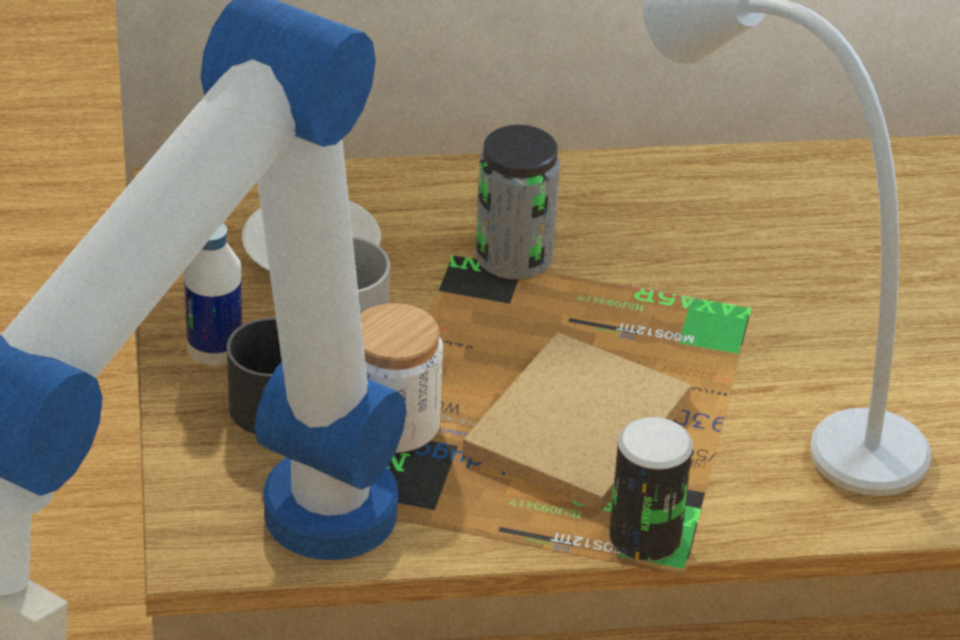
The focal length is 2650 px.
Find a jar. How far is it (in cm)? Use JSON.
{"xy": [517, 202], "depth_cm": 261.8}
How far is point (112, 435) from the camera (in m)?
3.78
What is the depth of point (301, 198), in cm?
208.9
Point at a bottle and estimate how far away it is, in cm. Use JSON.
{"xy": [212, 300], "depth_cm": 251.8}
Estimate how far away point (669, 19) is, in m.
2.41
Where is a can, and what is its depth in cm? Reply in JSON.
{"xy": [650, 489], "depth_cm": 232.3}
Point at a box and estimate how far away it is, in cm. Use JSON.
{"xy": [571, 419], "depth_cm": 249.8}
